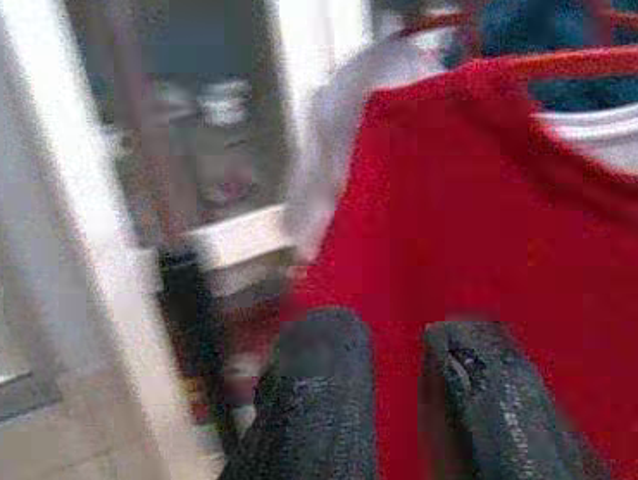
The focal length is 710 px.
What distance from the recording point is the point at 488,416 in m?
0.067

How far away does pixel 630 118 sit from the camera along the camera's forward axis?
37.1cm

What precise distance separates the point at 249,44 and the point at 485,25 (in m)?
0.473

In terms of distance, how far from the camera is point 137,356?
2.932 ft

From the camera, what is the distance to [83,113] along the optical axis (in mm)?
774

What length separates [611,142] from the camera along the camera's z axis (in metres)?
0.379

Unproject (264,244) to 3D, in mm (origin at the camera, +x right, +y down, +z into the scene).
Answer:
(-70, 7, 922)

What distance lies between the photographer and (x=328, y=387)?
0.238 feet

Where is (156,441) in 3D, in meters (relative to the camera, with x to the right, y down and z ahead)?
(-0.224, 0.277, 0.952)

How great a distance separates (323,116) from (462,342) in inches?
15.59

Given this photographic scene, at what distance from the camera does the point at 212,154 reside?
3.036 ft

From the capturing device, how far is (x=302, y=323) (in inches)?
3.53

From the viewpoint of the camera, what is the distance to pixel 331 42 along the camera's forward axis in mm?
900

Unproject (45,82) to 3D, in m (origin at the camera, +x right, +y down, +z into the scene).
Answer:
(-0.282, -0.162, 0.744)
